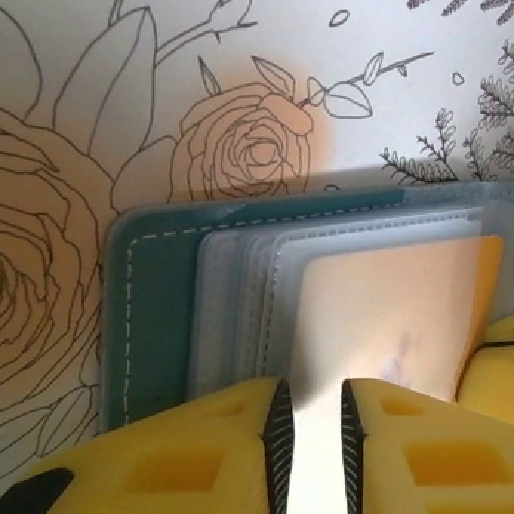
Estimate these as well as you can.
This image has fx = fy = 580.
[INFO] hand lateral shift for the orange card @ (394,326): Right: 1.6 centimeters
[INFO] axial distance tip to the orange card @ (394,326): 2.0 centimeters
